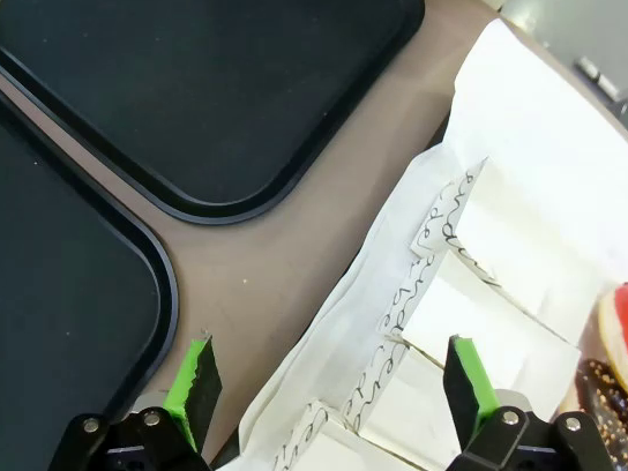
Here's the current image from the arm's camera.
<question>distance camera the white paper at <551, 165>
(in inches)</question>
<answer>10.4</answer>
<question>I need to know which of pixel <326, 1> and pixel <29, 470> is farther from the camera.</question>
<answer>pixel <326, 1></answer>
<question>From this vantage point, how far off is pixel <104, 240> (inches)?</question>
<answer>9.6</answer>
<question>I want to know how far pixel <470, 6> is from the camera. (in inches)</question>
<answer>12.2</answer>
<question>Does pixel <243, 37> sit beyond the 4 in mark from the camera?</question>
<answer>yes</answer>
<question>What distance separates pixel <29, 470> from pixel <104, 240> (inches)?</question>
<answer>7.0</answer>
<question>Does pixel <552, 169> fall at a range of less than 5 in from the camera?</question>
<answer>no</answer>
<question>Give the depth of pixel <70, 223> relative to the camera. (in inches)</question>
<answer>9.6</answer>
